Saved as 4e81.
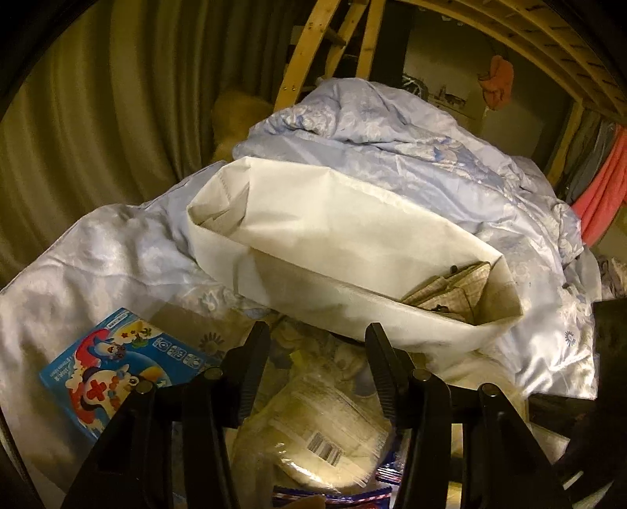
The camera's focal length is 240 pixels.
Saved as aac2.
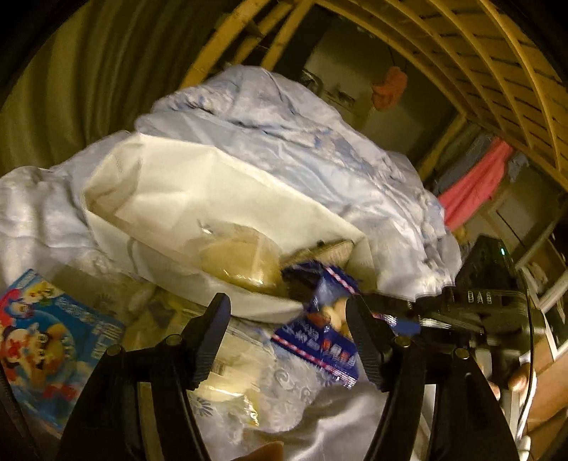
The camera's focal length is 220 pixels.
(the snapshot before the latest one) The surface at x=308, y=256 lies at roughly 10.8 in from the camera.
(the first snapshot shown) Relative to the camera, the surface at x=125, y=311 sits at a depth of 4.3 in.
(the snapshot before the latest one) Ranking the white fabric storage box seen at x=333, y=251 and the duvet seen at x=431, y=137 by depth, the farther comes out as the duvet.
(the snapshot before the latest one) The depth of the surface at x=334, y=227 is 11.0 in.
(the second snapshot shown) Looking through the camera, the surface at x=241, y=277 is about 7.8 in away.
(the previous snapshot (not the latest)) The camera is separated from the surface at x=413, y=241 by 10.2 in.
